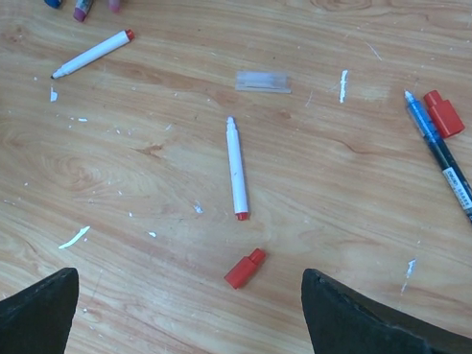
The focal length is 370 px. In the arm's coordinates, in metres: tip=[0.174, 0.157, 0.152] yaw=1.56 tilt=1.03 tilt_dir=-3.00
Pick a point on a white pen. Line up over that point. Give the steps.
White pen: pixel (238, 184)
Going straight down, the gripper lands at: (225, 279)
Offset right in the picture ≈ 0.009 m
Offset up in the picture ≈ 0.071 m
Picture right, in the arm's axes = (cos(yaw), sin(yaw)) = (cos(1.56), sin(1.56)) = (0.011, 1.000)
Picture up, in the arm's axes = (-sin(yaw), cos(yaw)) = (-1.000, 0.011)
Move = offset right · picture right + offset up · picture up = 0.009 · (0.011, 1.000) + 0.071 · (-1.000, 0.011) = (-0.071, 0.010) m
Target = tip + move = (0.174, 0.157) + (-0.071, 0.010) = (0.103, 0.167) m
Length of the move = √((-0.071)² + 0.010²) = 0.072 m
Lined up before the move (within 0.02 m)? 0.072 ≥ 0.02, so no
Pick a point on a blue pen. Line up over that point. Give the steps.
Blue pen: pixel (442, 155)
Going straight down, the gripper lands at: (225, 279)
Offset right in the picture ≈ 0.150 m
Offset up in the picture ≈ 0.084 m
Picture right, in the arm's axes = (cos(yaw), sin(yaw)) = (cos(1.56), sin(1.56)) = (0.011, 1.000)
Picture up, in the arm's axes = (-sin(yaw), cos(yaw)) = (-1.000, 0.011)
Move = offset right · picture right + offset up · picture up = 0.150 · (0.011, 1.000) + 0.084 · (-1.000, 0.011) = (-0.082, 0.151) m
Target = tip + move = (0.174, 0.157) + (-0.082, 0.151) = (0.092, 0.308) m
Length of the move = √((-0.082)² + 0.151²) = 0.172 m
Lined up before the move (within 0.02 m)? 0.172 ≥ 0.02, so no
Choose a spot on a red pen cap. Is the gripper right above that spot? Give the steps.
Red pen cap: pixel (442, 114)
Going straight down, the gripper lands at: (225, 279)
Offset right in the picture ≈ 0.151 m
Offset up in the picture ≈ 0.112 m
Picture right, in the arm's axes = (cos(yaw), sin(yaw)) = (cos(1.56), sin(1.56)) = (0.011, 1.000)
Picture up, in the arm's axes = (-sin(yaw), cos(yaw)) = (-1.000, 0.011)
Move = offset right · picture right + offset up · picture up = 0.151 · (0.011, 1.000) + 0.112 · (-1.000, 0.011) = (-0.110, 0.152) m
Target = tip + move = (0.174, 0.157) + (-0.110, 0.152) = (0.064, 0.309) m
Length of the move = √((-0.110)² + 0.152²) = 0.188 m
Lined up (within 0.02 m)? 0.188 ≥ 0.02, so no
